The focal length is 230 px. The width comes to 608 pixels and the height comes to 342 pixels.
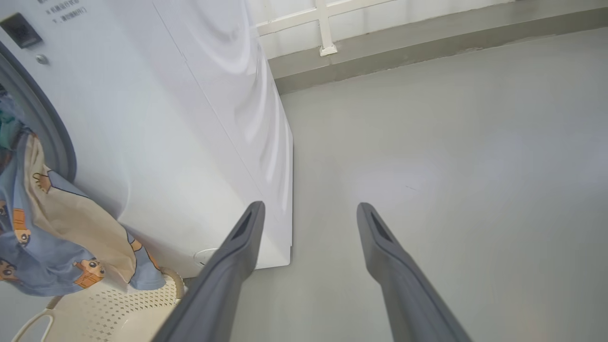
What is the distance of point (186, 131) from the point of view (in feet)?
0.68

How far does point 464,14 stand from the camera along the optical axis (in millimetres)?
768

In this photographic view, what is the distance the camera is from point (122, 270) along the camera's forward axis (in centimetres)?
32.0

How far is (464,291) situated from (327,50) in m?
0.76

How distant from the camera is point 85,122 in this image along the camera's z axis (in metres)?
0.22

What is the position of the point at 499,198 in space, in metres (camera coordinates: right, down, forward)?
(0.350, 0.049, 0.415)

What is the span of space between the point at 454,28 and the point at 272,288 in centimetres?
90.9

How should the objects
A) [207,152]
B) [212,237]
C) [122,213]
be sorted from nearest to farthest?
[207,152]
[122,213]
[212,237]

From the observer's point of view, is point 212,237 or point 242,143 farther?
point 212,237

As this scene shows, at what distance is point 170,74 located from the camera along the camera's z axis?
181 mm

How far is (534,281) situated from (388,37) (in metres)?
0.76

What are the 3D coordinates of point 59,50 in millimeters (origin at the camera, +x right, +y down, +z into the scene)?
(-190, -94, 170)

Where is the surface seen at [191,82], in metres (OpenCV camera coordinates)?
(-0.102, -0.079, 0.209)

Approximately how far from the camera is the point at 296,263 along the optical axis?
0.44 meters

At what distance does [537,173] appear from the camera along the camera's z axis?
42.4cm

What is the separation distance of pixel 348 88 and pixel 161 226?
63.5 centimetres

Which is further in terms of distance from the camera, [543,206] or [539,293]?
[543,206]

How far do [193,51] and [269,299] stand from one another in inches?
15.47

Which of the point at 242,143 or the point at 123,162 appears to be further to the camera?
the point at 242,143

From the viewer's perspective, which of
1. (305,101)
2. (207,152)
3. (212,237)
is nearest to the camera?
(207,152)

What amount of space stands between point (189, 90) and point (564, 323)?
520 mm

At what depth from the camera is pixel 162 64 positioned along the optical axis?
175 mm

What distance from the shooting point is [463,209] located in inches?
16.57
